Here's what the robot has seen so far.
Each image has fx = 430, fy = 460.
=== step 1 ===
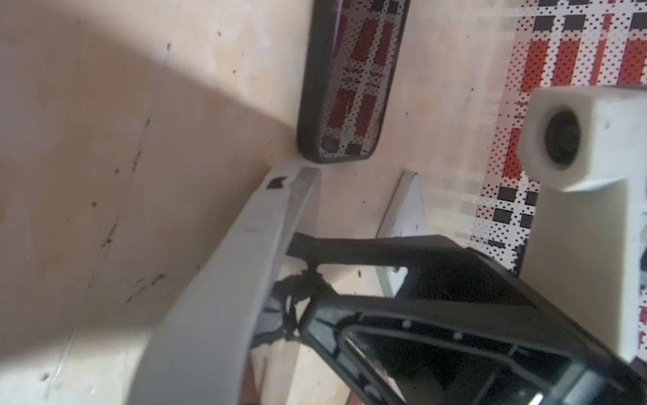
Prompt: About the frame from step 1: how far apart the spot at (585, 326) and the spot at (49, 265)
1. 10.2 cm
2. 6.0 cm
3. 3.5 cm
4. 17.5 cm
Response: 4. 17.5 cm

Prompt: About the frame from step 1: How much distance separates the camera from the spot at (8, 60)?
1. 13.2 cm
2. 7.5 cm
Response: 2. 7.5 cm

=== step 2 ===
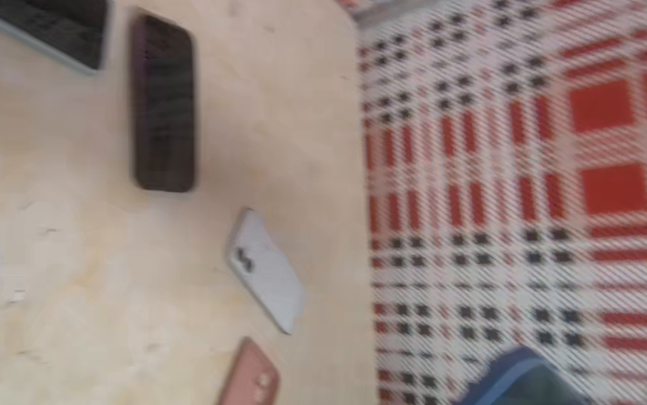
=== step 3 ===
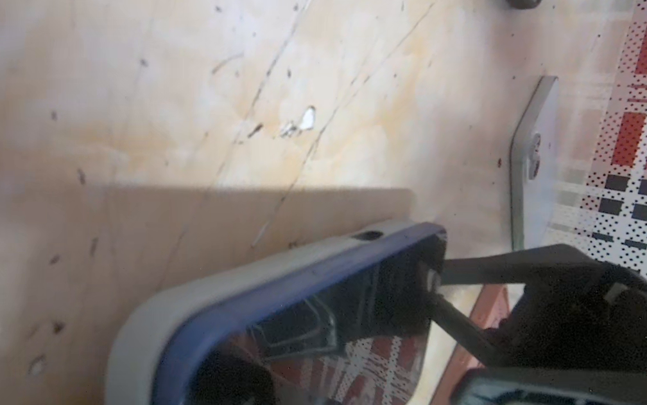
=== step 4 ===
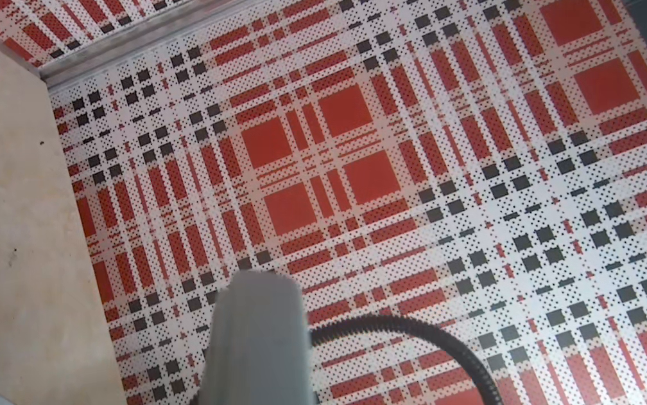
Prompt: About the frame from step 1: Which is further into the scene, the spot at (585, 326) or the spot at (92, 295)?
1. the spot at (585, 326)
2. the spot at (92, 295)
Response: 1. the spot at (585, 326)

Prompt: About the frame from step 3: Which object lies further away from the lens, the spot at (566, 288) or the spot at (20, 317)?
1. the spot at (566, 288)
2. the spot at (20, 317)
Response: 1. the spot at (566, 288)

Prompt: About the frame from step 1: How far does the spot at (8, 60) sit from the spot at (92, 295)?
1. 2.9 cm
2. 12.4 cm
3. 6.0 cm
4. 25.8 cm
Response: 3. 6.0 cm

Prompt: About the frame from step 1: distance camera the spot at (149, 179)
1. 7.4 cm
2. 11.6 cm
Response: 2. 11.6 cm

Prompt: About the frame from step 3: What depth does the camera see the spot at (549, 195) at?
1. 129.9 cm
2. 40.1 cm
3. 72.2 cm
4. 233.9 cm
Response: 2. 40.1 cm

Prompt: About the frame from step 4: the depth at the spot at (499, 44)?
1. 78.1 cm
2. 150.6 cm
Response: 1. 78.1 cm

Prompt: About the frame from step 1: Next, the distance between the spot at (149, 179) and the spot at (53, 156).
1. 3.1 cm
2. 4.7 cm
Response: 1. 3.1 cm

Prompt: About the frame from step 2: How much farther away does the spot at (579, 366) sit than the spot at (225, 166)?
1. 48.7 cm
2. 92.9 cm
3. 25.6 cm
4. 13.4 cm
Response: 3. 25.6 cm

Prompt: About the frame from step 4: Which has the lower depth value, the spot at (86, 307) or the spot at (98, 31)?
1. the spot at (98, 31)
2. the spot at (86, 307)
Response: 2. the spot at (86, 307)

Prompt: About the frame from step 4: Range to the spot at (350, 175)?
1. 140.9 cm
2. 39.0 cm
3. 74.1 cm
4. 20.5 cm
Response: 3. 74.1 cm

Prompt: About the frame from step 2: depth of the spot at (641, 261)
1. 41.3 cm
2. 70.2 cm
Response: 2. 70.2 cm

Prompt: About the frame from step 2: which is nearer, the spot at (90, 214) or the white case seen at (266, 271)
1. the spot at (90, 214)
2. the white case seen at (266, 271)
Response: 1. the spot at (90, 214)

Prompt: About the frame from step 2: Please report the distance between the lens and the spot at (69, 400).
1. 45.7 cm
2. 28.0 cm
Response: 2. 28.0 cm

